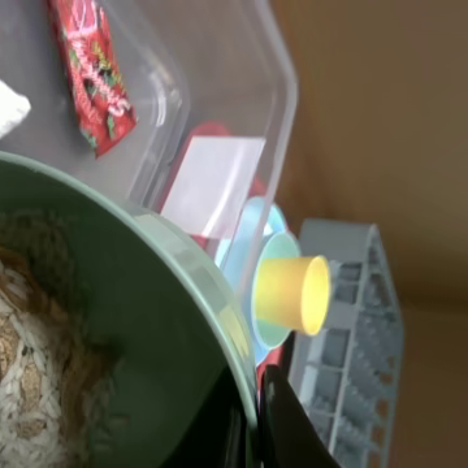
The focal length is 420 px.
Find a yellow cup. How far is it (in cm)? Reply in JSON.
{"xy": [290, 293], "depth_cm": 38.1}
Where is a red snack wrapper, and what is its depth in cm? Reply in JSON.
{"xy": [79, 18], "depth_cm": 23.0}
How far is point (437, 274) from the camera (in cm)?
97.5
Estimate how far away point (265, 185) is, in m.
0.275
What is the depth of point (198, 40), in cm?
27.1
